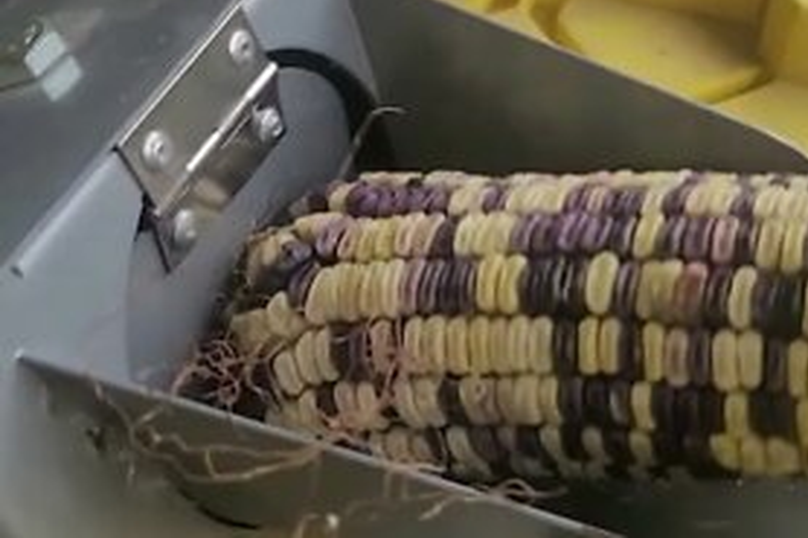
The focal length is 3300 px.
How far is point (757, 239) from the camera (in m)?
0.479
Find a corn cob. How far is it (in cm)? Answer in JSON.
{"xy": [655, 338], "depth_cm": 48.1}
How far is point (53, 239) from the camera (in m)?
0.465
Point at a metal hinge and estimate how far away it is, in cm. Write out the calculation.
Position in the image: (204, 135)
Edges: (161, 251), (251, 30)
Span in the image = √((251 − 161)² + (251 − 30)²) = 239 px
Real span ≈ 3.6 cm
Distance = focal length × real span / span in the image = 3300 × 3.6 / 239 = 49.7 cm
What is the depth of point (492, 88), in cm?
53.3
